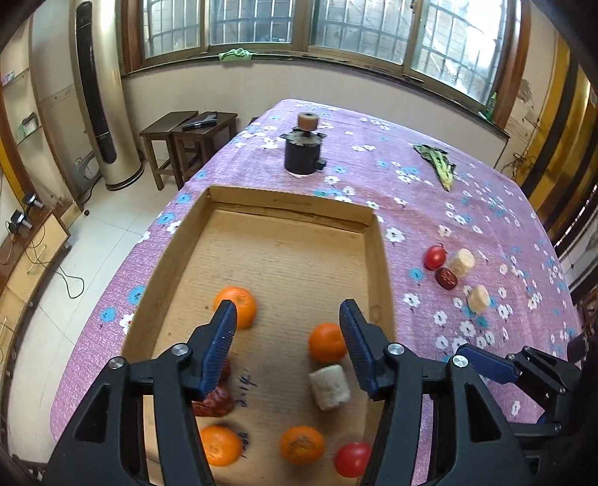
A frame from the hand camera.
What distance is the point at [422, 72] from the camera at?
About 929 mm.
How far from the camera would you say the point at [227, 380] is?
About 159 mm.
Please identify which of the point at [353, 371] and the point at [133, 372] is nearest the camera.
The point at [133, 372].
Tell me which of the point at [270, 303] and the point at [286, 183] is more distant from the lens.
The point at [286, 183].
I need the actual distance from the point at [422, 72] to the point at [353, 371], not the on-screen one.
About 1591 mm.
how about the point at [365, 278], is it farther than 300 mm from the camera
Nope.
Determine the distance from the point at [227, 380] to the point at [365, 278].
About 172 mm.
